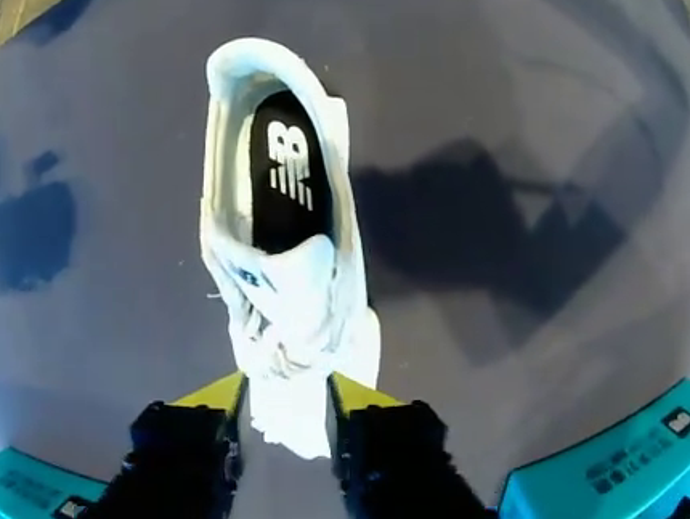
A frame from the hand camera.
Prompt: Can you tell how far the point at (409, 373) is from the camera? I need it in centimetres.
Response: Looks like 27.6 centimetres.

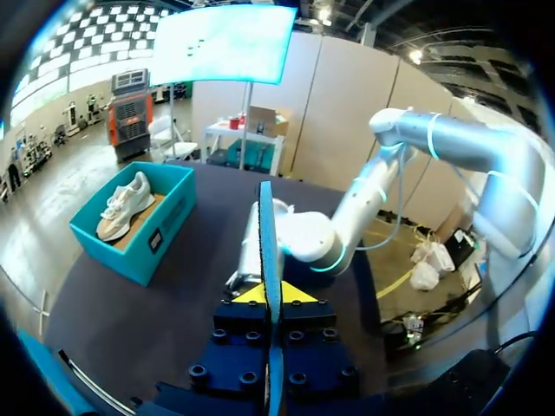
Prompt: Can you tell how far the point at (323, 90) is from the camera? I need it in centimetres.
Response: Looks like 150.3 centimetres.

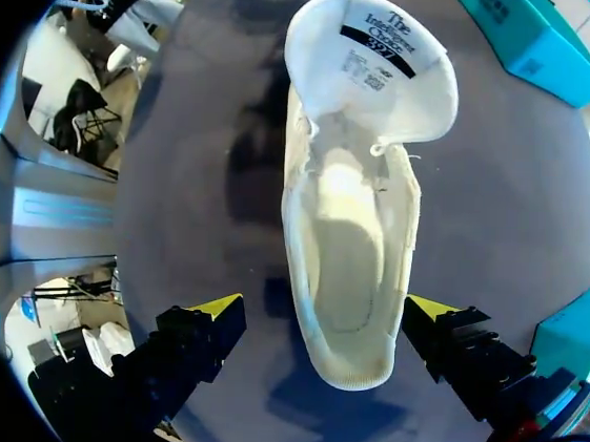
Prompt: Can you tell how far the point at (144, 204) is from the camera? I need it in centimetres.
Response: Looks like 25.8 centimetres.

